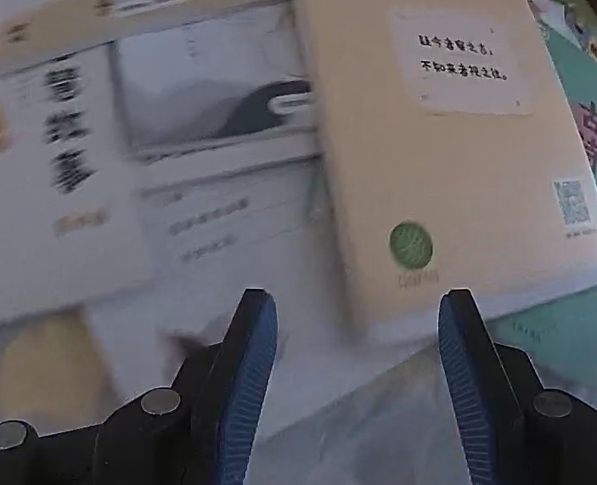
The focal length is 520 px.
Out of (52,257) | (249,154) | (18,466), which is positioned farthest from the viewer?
(249,154)

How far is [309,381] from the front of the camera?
0.21 meters

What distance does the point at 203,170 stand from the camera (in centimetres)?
21.0

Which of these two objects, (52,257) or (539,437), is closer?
(539,437)

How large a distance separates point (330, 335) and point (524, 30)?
8.64 inches

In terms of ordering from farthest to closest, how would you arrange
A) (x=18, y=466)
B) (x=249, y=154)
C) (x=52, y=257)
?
(x=249, y=154)
(x=52, y=257)
(x=18, y=466)

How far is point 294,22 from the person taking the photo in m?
0.24

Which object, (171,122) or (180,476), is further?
(171,122)

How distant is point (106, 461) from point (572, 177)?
27.0 centimetres

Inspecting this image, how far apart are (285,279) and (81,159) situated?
97 millimetres

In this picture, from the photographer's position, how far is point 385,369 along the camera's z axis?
0.731 feet

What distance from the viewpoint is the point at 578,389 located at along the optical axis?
0.806ft

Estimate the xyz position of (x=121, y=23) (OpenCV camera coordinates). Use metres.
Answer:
(-0.081, -0.094, 0.209)

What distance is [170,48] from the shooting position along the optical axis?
0.22 m

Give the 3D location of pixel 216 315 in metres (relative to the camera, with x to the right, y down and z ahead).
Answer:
(-0.033, 0.030, 0.207)

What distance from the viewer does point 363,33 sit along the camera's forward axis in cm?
23.5

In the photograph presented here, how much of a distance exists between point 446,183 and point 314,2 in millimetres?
106

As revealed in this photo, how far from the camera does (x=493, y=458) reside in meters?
0.08

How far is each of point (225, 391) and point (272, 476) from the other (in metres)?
0.13

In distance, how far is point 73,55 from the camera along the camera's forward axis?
205 millimetres

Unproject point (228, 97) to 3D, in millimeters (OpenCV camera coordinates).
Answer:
(-31, -62, 218)

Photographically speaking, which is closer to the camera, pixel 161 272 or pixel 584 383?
pixel 161 272

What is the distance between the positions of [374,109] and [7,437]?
0.641ft
